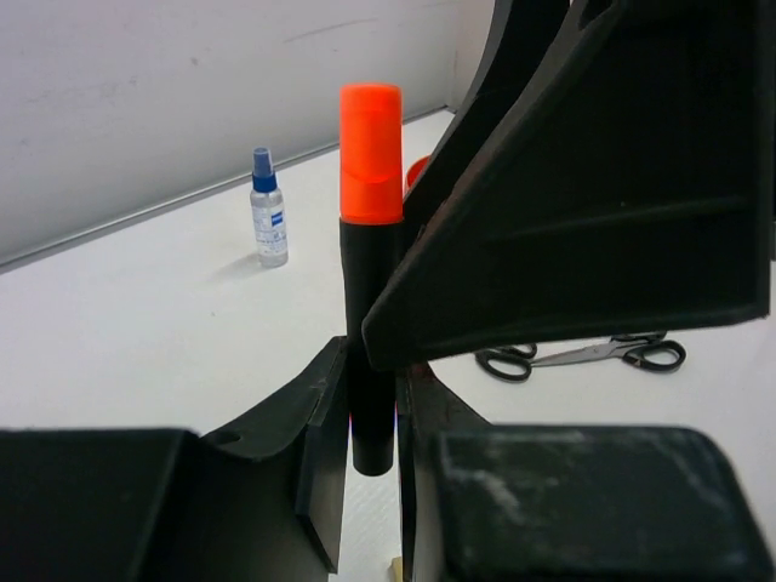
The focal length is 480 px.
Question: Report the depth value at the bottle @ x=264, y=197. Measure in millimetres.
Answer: around 451 millimetres

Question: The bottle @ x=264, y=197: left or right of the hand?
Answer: left

